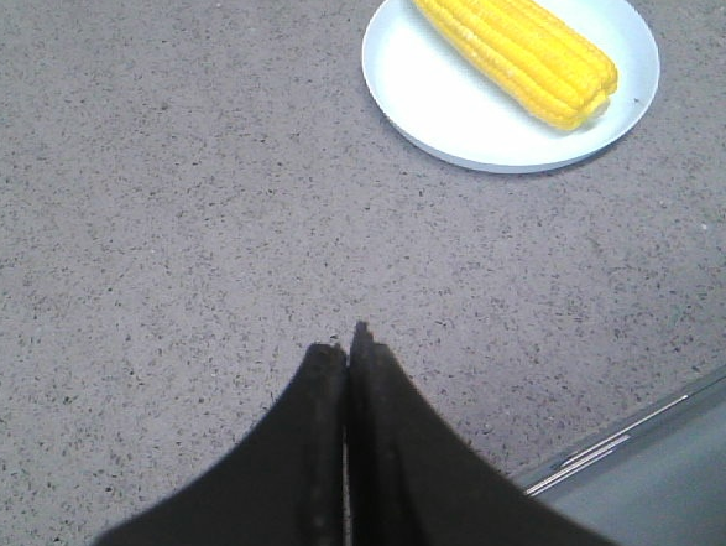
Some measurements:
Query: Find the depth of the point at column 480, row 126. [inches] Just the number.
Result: 14.8
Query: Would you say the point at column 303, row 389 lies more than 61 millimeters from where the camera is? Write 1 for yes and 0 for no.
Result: 1
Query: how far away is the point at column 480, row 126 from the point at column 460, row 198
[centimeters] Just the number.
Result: 5.4
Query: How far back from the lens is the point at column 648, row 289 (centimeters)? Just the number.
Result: 32.2
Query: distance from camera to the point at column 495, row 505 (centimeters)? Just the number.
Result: 6.9
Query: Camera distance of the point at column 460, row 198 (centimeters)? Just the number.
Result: 35.3
